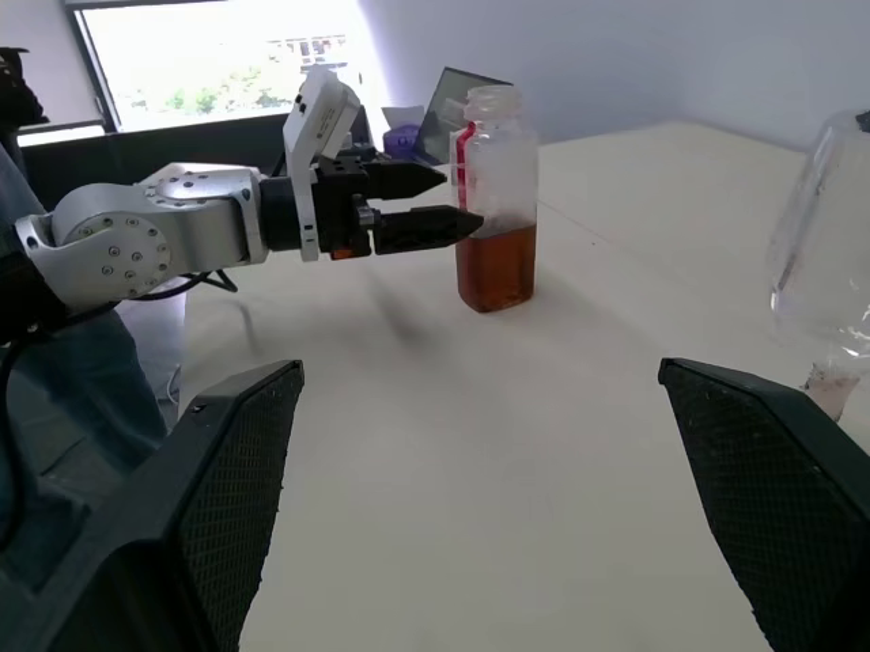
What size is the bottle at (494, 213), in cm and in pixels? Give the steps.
Actual size ~ 15.9 cm
Endpoints: (494, 86), (494, 310)
Size in the image = 310 - 86 = 224 px
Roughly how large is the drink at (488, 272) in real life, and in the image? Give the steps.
Actual size ~ 6.0 cm
Endpoints: (459, 279), (535, 263)
Size in the image = sqrt((535 - 459)**2 + (279 - 263)**2) = 78 px
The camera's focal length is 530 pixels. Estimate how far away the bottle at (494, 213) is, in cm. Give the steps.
Depth = focal length * actual size / size in the image = 530 * 15.9 / 224 = 37.6 cm
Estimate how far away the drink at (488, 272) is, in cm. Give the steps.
Depth = focal length * actual size / size in the image = 530 * 6.0 / 78 = 40.8 cm
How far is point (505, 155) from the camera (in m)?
0.35
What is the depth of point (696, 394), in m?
0.09
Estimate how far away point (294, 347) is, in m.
0.39
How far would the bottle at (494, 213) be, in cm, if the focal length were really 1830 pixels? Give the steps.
Depth = focal length * actual size / size in the image = 1830 * 15.9 / 224 = 129.9 cm
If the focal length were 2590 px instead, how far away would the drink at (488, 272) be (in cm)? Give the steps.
Depth = focal length * actual size / size in the image = 2590 * 6.0 / 78 = 199.2 cm
